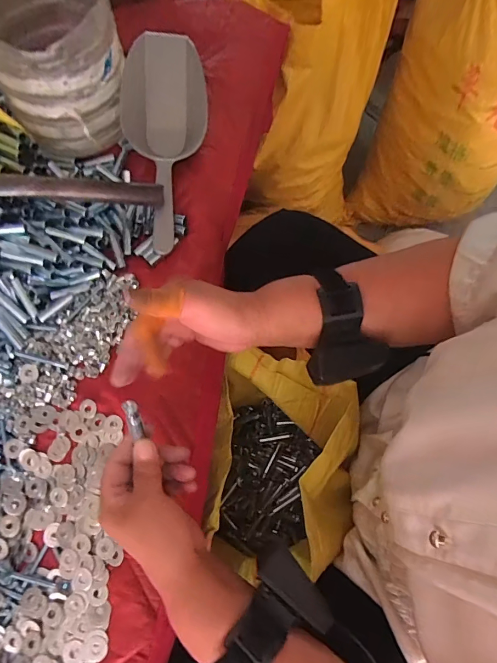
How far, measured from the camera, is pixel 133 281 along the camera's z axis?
497mm

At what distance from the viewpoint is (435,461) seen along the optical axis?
0.260m

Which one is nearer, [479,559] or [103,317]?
[479,559]

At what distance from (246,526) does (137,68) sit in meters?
0.634

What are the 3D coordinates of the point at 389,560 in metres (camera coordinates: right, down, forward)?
(0.129, 0.213, 0.349)

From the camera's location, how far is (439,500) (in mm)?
247

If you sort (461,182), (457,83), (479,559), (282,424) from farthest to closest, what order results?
(461,182) > (457,83) > (282,424) > (479,559)

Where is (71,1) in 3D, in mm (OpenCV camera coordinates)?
(-214, -387, 529)

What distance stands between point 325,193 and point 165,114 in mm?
493

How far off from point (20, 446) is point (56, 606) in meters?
0.172

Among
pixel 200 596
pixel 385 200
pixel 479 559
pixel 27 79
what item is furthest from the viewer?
pixel 385 200

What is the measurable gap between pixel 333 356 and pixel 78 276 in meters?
0.335

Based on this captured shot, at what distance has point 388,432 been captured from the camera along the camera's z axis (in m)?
0.443

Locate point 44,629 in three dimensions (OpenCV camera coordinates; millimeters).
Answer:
(-203, 296, 350)

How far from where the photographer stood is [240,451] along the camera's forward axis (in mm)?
607

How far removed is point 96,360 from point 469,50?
28.92 inches

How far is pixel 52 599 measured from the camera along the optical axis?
360mm

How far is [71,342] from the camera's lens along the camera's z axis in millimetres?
467

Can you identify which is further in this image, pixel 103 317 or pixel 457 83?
pixel 457 83

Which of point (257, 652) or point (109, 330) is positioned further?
point (109, 330)

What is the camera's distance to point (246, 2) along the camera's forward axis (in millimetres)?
682

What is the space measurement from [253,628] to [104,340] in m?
0.339

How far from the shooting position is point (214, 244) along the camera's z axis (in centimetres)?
51.4
